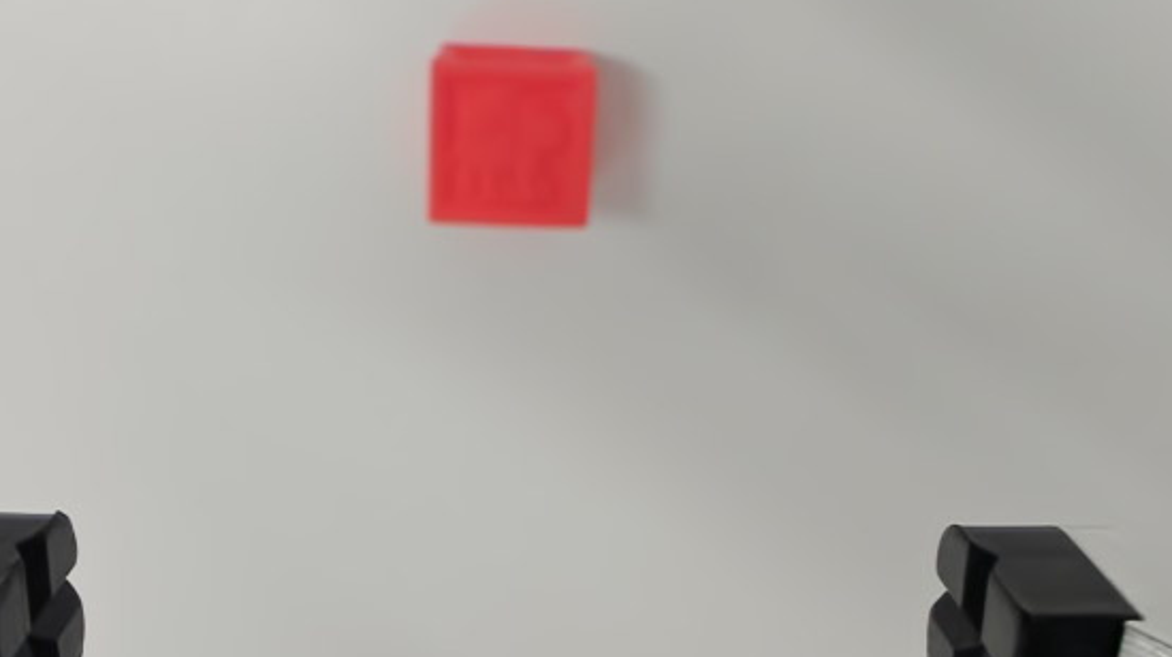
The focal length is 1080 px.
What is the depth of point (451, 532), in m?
0.46
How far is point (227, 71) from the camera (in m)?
0.40
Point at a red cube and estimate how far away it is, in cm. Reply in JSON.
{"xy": [513, 105], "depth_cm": 35.2}
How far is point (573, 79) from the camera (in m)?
0.35
